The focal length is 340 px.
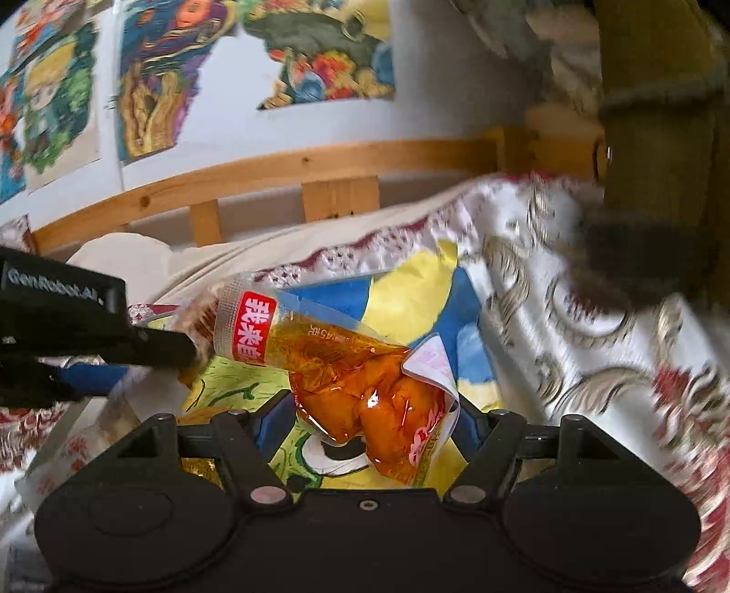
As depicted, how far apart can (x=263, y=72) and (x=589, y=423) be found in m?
0.617

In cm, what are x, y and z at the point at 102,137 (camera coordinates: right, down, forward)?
(-50.6, -33.6, 43.1)

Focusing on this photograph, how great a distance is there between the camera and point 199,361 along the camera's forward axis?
0.154m

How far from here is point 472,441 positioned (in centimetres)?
10.1

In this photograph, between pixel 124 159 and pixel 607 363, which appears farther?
pixel 124 159

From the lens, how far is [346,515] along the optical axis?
2.04 inches

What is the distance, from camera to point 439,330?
260mm

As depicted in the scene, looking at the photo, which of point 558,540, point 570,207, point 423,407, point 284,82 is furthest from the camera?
point 284,82

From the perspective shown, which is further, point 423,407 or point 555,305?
point 555,305

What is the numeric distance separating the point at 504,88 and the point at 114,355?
66.4 centimetres

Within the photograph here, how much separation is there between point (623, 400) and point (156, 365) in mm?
243

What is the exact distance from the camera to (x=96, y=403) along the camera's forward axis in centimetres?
23.7

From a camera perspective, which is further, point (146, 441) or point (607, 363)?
point (607, 363)

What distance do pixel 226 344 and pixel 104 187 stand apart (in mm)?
610

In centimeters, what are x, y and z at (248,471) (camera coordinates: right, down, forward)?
(-2.5, 3.2, 6.3)

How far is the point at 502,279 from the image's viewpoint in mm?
264

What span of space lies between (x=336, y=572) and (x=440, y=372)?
0.316ft

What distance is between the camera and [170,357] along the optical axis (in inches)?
5.26

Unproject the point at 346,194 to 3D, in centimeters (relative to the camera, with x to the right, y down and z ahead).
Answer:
(-3.4, -18.3, 49.2)

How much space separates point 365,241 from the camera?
39.5 cm

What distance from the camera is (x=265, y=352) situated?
140mm

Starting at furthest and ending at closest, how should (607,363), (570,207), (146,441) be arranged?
(570,207), (607,363), (146,441)
